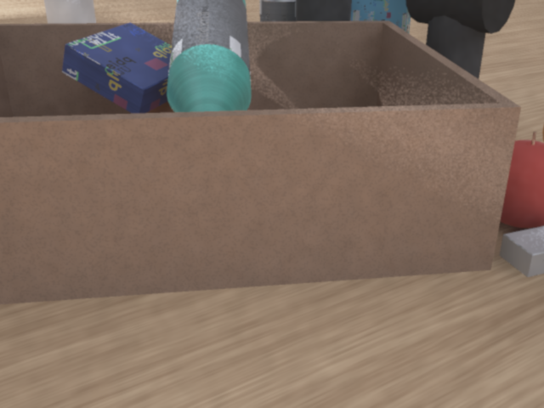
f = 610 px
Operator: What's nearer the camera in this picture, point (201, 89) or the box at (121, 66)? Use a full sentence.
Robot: Looking at point (201, 89) and the box at (121, 66), what sits nearer the lens is point (201, 89).
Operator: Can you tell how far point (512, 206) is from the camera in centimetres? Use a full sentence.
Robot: Judging by eye, point (512, 206) is 44.9 centimetres from the camera.
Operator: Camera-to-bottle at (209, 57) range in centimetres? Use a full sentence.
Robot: Looking through the camera, the bottle at (209, 57) is about 43.2 centimetres away.
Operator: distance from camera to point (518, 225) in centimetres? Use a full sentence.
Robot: The distance from the camera to point (518, 225) is 46.3 centimetres.
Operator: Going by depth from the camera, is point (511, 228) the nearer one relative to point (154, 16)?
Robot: Yes
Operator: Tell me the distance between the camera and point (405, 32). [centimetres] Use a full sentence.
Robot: Point (405, 32) lies at roughly 57.9 centimetres from the camera.
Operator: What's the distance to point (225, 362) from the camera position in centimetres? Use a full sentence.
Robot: From the viewpoint of this photo, point (225, 362) is 34.2 centimetres away.
